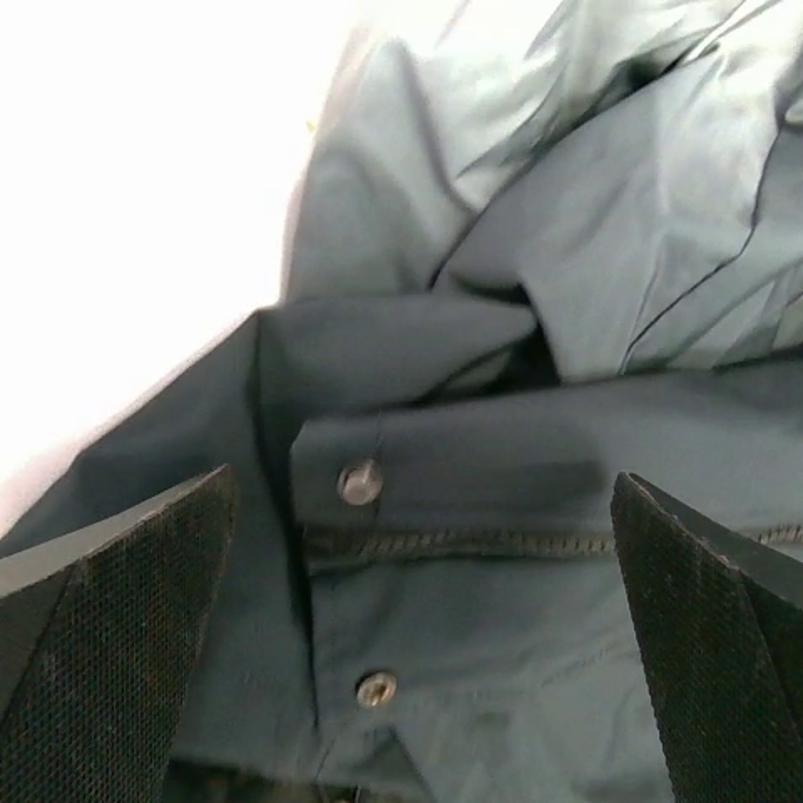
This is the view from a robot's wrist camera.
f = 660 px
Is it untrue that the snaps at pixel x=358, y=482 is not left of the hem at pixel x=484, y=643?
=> yes
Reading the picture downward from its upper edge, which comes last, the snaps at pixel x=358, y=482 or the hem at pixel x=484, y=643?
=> the hem
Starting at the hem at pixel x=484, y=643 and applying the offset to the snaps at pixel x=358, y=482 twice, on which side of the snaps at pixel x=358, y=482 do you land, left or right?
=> left
